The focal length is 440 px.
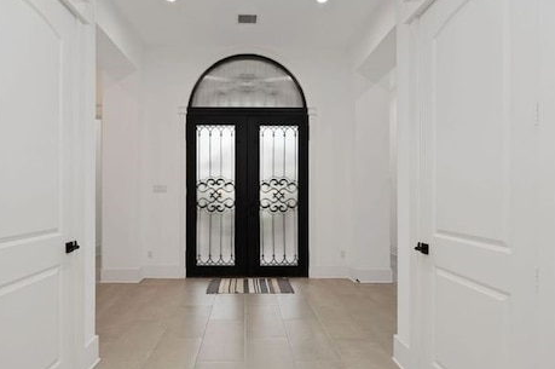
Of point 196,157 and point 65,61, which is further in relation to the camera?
point 196,157

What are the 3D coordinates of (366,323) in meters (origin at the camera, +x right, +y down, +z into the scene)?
(0.84, 1.32, 4.17)

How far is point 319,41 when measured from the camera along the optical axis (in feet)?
20.2

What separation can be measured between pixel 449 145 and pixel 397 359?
5.31ft

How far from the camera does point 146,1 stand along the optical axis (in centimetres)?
482

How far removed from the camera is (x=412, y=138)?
9.79 feet

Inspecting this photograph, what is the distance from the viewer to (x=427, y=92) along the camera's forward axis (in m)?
2.84

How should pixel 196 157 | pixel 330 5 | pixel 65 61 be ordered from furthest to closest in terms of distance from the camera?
1. pixel 196 157
2. pixel 330 5
3. pixel 65 61

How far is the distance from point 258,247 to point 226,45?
9.52 feet

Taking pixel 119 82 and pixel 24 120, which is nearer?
pixel 24 120

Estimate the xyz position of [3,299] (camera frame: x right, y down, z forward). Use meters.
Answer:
(-1.25, 0.52, 1.89)

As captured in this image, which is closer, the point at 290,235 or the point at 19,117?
the point at 19,117

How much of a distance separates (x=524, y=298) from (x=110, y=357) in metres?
2.69

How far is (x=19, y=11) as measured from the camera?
2.11 metres

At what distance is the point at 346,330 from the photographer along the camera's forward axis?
3919 mm

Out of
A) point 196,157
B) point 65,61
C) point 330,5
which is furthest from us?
point 196,157

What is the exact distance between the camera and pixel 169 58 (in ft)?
20.5

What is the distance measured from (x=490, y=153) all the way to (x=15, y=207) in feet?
7.35

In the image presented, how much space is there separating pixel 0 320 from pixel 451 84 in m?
2.56

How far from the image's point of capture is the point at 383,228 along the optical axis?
6.25 metres

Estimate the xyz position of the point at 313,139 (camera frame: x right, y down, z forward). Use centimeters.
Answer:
(51, -63, 638)

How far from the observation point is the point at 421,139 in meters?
2.90

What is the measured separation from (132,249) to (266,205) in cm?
199
